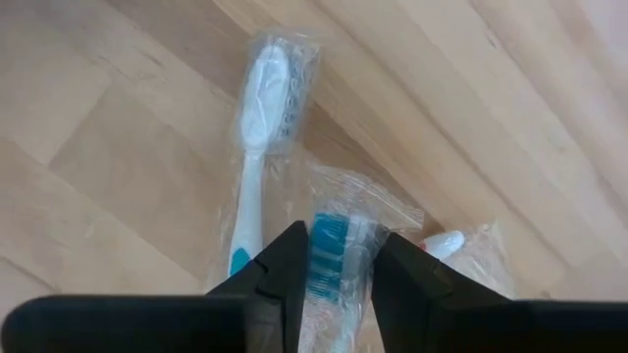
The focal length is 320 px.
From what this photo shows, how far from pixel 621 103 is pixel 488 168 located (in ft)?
0.201

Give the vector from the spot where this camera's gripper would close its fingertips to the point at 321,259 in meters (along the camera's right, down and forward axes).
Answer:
(-0.007, 0.005, -0.015)

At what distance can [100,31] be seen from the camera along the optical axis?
0.116 metres

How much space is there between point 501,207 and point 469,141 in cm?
3.6

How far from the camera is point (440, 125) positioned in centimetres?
13.5

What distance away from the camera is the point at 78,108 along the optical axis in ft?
0.403

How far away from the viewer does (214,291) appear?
0.061m

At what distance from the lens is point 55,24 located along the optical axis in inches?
4.52

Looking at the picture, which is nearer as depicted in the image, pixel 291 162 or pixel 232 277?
pixel 232 277

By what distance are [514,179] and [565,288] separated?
0.218 feet

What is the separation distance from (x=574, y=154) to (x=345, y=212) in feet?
0.385

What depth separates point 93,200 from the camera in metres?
0.133

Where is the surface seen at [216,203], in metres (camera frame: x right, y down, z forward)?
(-0.040, 0.010, 0.135)

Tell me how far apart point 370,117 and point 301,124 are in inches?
1.14

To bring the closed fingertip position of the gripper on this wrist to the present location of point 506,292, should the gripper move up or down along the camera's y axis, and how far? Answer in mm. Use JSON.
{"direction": "down", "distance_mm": 37}

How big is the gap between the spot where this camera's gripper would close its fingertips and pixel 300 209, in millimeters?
32

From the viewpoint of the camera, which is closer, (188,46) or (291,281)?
(291,281)

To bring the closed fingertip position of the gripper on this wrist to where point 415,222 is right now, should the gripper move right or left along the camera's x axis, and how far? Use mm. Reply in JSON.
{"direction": "right", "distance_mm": 37}

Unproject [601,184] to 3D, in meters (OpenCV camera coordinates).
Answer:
(0.133, 0.002, 0.144)

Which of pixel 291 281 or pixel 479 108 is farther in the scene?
pixel 479 108

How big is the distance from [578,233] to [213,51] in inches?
7.20

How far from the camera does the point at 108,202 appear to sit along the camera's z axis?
0.437 ft

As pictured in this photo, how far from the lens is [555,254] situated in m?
0.152

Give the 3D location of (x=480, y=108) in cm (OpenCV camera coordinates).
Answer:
(7.2, -3.0, 13.4)

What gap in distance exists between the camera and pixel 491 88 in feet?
0.434
